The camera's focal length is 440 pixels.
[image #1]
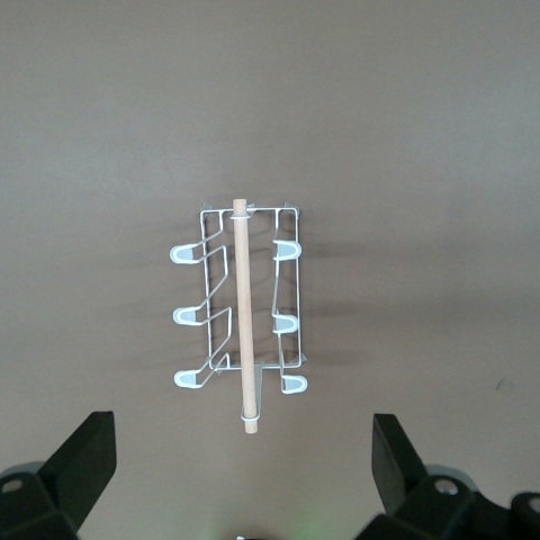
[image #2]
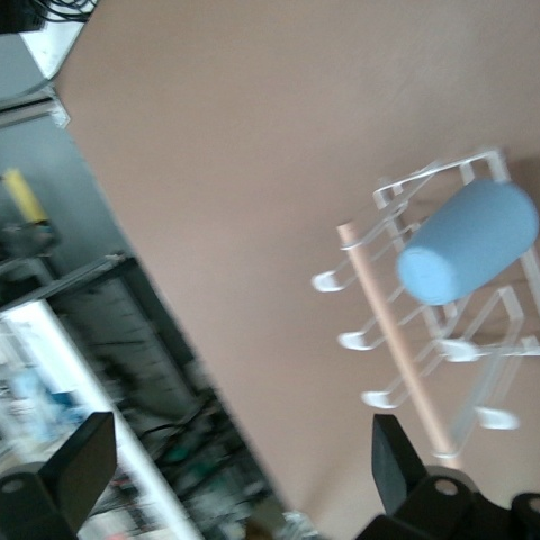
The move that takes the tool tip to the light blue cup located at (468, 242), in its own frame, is 0.157 meters to the right, 0.072 meters up and 0.168 meters forward.
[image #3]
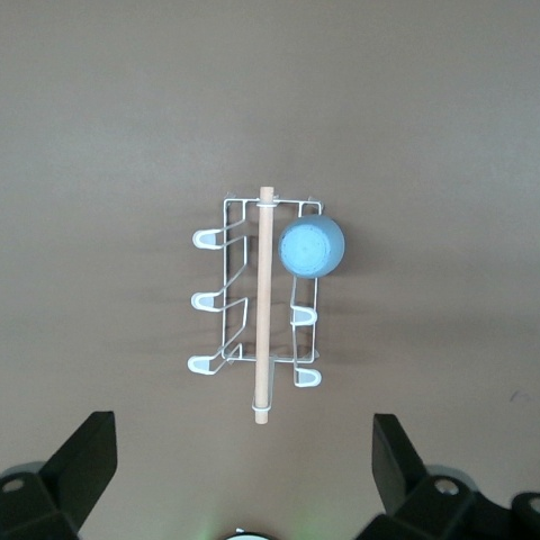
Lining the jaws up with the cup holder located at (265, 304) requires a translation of 0.003 meters to the right and 0.007 meters up.
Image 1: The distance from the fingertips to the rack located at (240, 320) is 0.287 meters.
